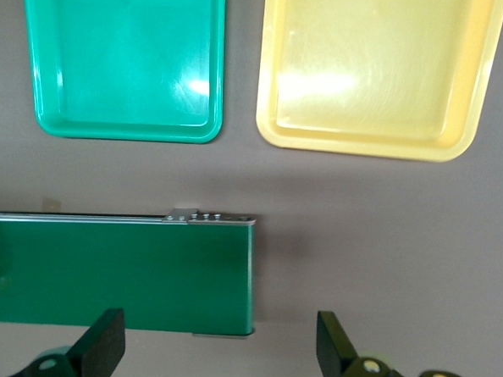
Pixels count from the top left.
To aim at the yellow tray at (367, 74), must I shift up or down in what my camera sees?
Answer:
up
What is the projected distance from the fingertips to the green tray at (127, 66) along the approach direction? Round it.
Answer:
30 centimetres
please estimate depth for the yellow tray at (367, 74)
Round it.
Answer:
41 centimetres
